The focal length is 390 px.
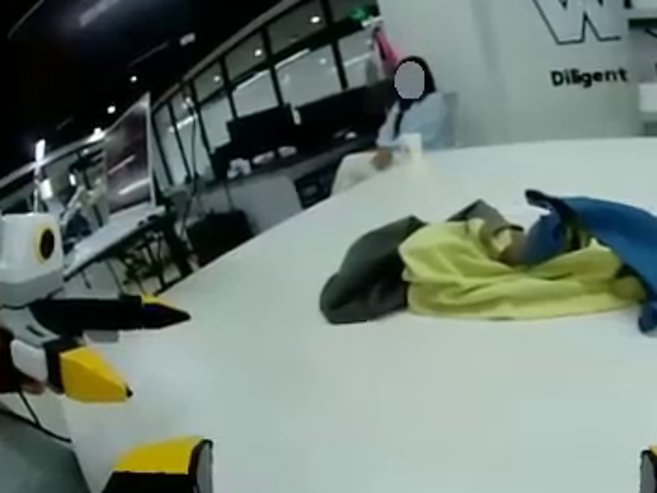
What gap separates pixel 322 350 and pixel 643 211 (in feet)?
1.017

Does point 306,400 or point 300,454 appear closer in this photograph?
point 300,454

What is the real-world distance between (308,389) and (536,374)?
0.172 metres

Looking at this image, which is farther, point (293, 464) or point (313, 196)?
point (313, 196)

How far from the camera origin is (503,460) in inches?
6.85

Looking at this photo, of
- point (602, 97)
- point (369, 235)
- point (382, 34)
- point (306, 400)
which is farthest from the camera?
point (382, 34)

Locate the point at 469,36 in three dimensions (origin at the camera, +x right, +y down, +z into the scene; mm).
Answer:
(861, -1425, 2242)

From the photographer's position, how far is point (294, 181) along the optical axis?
2401mm

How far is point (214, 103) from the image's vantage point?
218.55 inches

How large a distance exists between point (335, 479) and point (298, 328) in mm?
204

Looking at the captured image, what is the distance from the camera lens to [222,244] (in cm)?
286.9

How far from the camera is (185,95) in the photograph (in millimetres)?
5928

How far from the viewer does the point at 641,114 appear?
1.436 metres

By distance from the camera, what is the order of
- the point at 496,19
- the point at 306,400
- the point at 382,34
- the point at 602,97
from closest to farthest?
the point at 306,400 < the point at 602,97 < the point at 496,19 < the point at 382,34

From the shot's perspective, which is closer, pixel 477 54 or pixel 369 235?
pixel 369 235

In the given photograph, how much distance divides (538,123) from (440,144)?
0.782m

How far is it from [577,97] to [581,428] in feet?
8.772

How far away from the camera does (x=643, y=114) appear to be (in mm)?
1429

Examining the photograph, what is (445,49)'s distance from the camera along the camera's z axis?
2380mm

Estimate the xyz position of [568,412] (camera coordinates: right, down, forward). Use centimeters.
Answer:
(13.6, 9.8, 18.4)

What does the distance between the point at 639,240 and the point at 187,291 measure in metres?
0.643

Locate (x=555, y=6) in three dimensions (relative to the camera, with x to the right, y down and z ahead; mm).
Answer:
(1378, -1645, 1938)

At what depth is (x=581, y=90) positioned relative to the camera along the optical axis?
206.6cm
